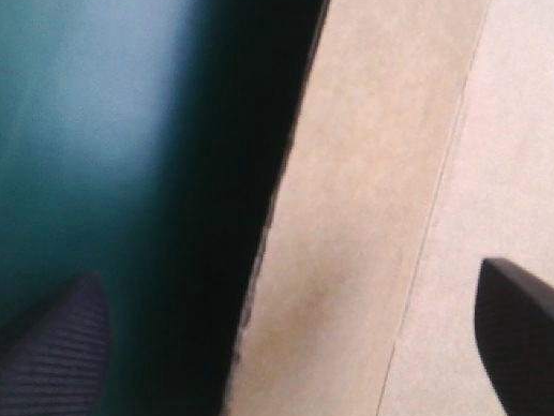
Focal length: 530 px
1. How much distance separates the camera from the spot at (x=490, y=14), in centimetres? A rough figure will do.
18
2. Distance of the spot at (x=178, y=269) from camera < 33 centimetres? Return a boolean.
true
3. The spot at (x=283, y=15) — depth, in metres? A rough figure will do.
0.15
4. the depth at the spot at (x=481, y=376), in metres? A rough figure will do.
0.23
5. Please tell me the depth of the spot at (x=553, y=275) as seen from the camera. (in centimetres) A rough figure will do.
24
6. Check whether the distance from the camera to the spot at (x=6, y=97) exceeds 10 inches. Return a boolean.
false
